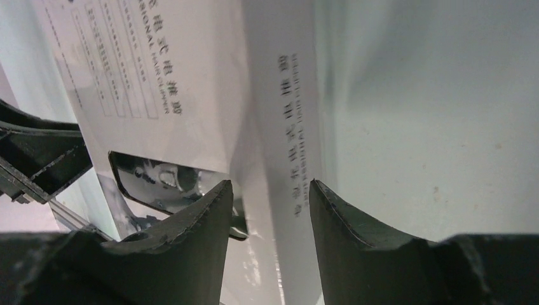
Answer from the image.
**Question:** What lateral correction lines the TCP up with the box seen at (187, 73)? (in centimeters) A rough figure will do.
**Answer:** left by 4

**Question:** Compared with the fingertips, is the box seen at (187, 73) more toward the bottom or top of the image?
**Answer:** top

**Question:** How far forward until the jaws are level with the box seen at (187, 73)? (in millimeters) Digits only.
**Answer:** 34

